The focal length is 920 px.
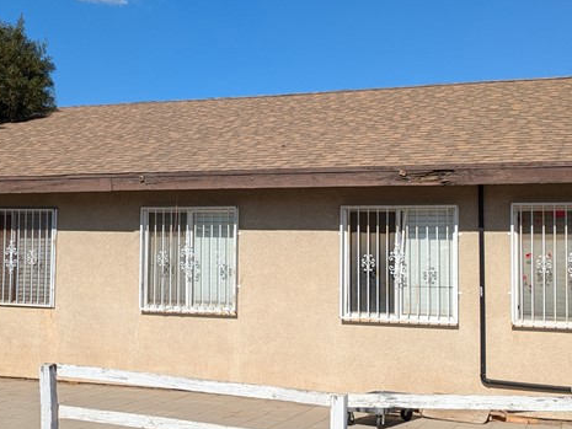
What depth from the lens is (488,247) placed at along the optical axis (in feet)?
34.6

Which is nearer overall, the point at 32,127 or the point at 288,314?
the point at 288,314

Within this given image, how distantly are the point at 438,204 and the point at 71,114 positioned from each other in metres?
9.05

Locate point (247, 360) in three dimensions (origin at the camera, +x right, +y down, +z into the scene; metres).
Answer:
(-0.48, 1.82, 11.46)

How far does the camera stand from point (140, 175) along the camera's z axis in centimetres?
1140

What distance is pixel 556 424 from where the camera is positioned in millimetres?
10102

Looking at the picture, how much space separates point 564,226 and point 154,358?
207 inches

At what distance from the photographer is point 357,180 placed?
10.4 metres

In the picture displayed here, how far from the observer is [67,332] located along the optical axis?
12326 millimetres

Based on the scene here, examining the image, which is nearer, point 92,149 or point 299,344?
point 299,344

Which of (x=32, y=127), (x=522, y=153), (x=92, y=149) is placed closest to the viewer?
(x=522, y=153)

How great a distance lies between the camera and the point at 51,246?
12.5m

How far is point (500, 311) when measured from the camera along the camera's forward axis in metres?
10.5

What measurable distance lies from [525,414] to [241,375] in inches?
132

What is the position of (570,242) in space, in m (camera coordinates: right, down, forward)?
(3.05, 0.30, 10.30)

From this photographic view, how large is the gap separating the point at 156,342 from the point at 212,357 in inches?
31.3

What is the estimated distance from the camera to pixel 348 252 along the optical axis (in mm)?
11128

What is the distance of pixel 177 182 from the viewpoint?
37.0 feet

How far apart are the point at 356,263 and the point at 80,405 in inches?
144

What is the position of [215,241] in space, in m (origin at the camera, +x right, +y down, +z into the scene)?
(-0.90, 0.35, 11.75)

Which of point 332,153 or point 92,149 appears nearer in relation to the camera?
point 332,153

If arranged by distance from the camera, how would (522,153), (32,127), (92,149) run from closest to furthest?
1. (522,153)
2. (92,149)
3. (32,127)

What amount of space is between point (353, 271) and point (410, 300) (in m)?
0.75
